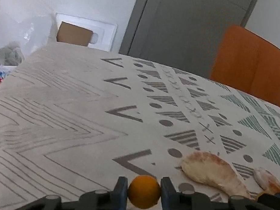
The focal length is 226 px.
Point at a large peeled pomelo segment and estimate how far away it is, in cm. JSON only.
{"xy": [211, 173], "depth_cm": 23.1}
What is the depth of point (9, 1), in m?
1.224
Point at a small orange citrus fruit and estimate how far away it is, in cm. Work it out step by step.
Location: (144, 191)
Opposite edges: (144, 175), (144, 209)
Apparent size = 209 - 175 = 34 px
Real size ≈ 2.2 cm
Depth = focal length * real size / apparent size = 226 * 2.2 / 34 = 14.6 cm
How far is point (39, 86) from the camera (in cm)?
27.0
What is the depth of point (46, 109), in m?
0.238
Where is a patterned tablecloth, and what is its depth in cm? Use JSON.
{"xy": [42, 115], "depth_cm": 22.7}
